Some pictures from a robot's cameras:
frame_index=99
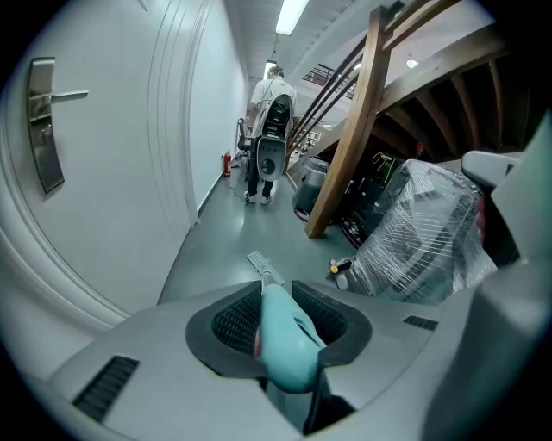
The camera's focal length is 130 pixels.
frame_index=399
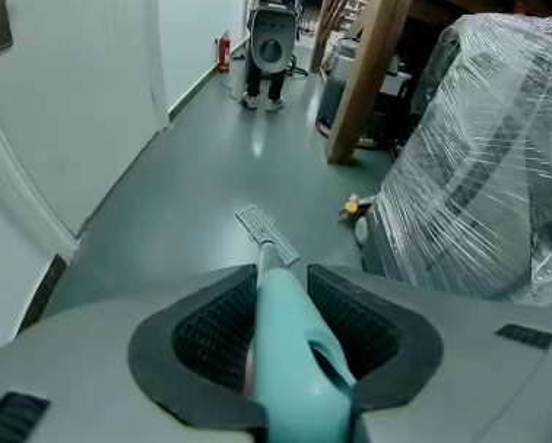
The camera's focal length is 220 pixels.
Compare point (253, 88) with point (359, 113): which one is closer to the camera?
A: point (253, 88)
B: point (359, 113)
B
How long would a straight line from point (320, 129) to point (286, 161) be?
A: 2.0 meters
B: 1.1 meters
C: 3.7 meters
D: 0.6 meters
D
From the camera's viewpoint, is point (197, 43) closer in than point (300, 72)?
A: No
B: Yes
B
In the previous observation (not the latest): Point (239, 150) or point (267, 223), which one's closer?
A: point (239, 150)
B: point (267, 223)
B
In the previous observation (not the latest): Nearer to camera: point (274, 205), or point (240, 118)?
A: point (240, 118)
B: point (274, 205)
B
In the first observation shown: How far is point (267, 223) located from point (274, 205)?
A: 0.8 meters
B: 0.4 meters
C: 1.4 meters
B
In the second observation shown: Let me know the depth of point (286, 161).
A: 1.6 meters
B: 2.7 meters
A
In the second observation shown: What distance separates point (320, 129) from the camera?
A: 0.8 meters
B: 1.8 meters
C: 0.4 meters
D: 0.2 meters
B
